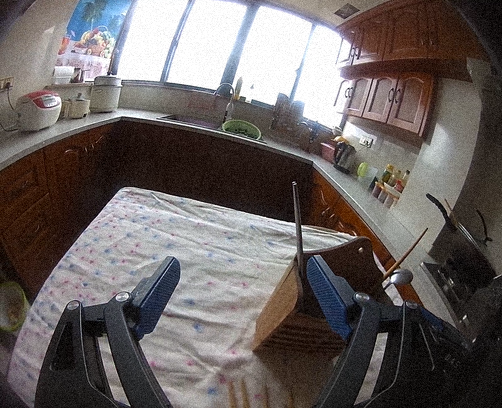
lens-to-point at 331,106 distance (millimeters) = 1618
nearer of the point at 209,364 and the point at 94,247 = point at 209,364
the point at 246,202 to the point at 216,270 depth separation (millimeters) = 1128
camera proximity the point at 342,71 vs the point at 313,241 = point at 313,241
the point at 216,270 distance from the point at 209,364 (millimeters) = 171
